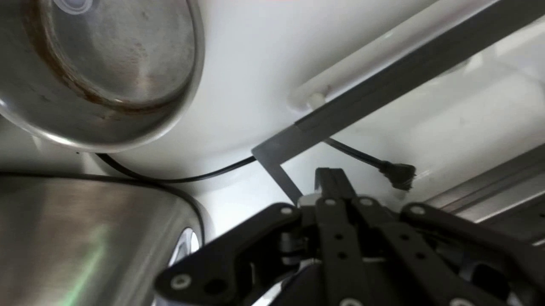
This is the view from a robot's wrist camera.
How far does the spot at pixel (158, 148) sit from the spot at pixel (94, 157) in metres? Number only.
0.065
please estimate depth for the spot at pixel (285, 204)
In metres, please. Number only.
0.124
Is the spot at pixel (94, 157) more distant from the camera than 0.13 meters? Reply YES or NO.
YES
Compute the norm of the vector from the spot at pixel (285, 204) to the spot at pixel (197, 162). In metres, please. Number only.
0.213
The spot at pixel (197, 162) — depth in metres? Number only.
0.320
Assess if the spot at pixel (158, 148) is at a larger distance from the camera than the spot at pixel (157, 15). Reply YES or NO.
YES
At what distance from the camera does the spot at pixel (16, 174) appear in metres? Number only.
0.283
